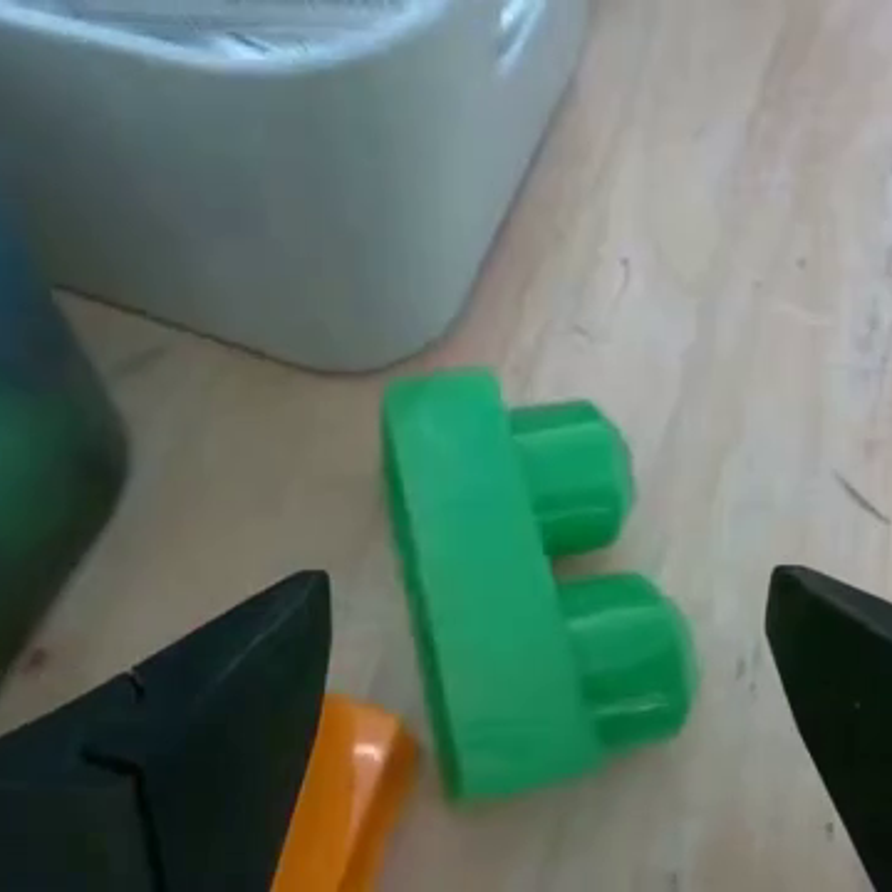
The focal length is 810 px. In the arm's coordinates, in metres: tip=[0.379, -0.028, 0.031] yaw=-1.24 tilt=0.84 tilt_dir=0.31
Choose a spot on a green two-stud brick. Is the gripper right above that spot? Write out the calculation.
Green two-stud brick: at (514, 583)
Going straight down, the gripper lands at: (539, 611)
Error right in the picture ≈ -0.003 m
Error up in the picture ≈ 0.004 m
Picture right, in the arm's axes = (cos(yaw), sin(yaw)) = (cos(-1.24), sin(-1.24)) = (0.325, -0.946)
Picture up, in the arm's axes = (-sin(yaw), cos(yaw)) = (0.946, 0.325)
Move = error right × picture right + error up × picture up = -0.003 × (0.325, -0.946) + 0.004 × (0.946, 0.325) = (0.003, 0.004) m
New position = tip + move = (0.379, -0.028) + (0.003, 0.004) = (0.382, -0.024) m
Length of the move = √(0.003² + 0.004²) = 0.005 m
Lined up (within 0.02 m)? 0.005 < 0.02, so yes
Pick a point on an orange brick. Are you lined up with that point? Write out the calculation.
Orange brick: at (345, 774)
Going straight down, the gripper lands at: (539, 611)
Error right in the picture ≈ -0.028 m
Error up in the picture ≈ -0.020 m
Picture right, in the arm's axes = (cos(yaw), sin(yaw)) = (cos(-1.24), sin(-1.24)) = (0.325, -0.946)
Picture up, in the arm's axes = (-sin(yaw), cos(yaw)) = (0.946, 0.325)
Move = error right × picture right + error up × picture up = -0.028 × (0.325, -0.946) + (-0.020) × (0.946, 0.325) = (-0.028, 0.020) m
New position = tip + move = (0.379, -0.028) + (-0.028, 0.020) = (0.351, -0.008) m
Length of the move = √((-0.028)² + 0.020²) = 0.034 m
Lined up (within 0.02 m)? 0.034 ≥ 0.02, so no
